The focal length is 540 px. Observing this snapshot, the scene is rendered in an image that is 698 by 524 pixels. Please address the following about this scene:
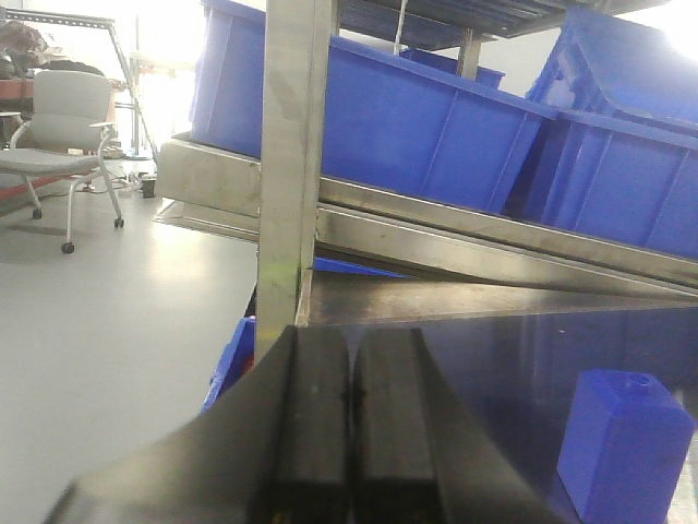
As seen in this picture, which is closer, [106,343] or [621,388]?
[621,388]

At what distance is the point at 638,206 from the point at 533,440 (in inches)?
17.73

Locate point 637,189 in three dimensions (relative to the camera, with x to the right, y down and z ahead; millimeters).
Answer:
(379, -62, 683)

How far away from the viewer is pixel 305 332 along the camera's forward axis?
0.111m

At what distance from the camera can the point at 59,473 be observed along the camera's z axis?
1.237m

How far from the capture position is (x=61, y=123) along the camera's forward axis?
8.889ft

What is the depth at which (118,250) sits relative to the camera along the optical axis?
2.556 meters

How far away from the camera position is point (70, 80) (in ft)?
9.002

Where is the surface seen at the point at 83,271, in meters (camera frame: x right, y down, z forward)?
(-1.062, 0.138, 2.296)

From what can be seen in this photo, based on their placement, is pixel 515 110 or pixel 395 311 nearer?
pixel 395 311

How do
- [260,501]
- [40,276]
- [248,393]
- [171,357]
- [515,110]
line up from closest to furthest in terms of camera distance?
[260,501] → [248,393] → [515,110] → [171,357] → [40,276]

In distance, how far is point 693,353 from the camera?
521 mm

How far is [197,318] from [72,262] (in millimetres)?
776

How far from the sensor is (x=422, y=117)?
2.282 ft

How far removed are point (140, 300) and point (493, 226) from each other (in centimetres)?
171.3

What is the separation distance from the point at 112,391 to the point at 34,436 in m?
0.228

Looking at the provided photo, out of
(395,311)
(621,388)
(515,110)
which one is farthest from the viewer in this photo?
(515,110)

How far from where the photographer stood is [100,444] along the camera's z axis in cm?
131.7

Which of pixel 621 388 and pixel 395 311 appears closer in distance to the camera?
pixel 621 388

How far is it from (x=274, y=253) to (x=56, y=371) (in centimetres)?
129.5

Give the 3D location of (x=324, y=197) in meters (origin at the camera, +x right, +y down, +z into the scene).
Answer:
(-0.013, -0.049, 0.639)

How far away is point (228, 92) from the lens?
65.0 centimetres

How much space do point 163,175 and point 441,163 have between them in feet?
1.158
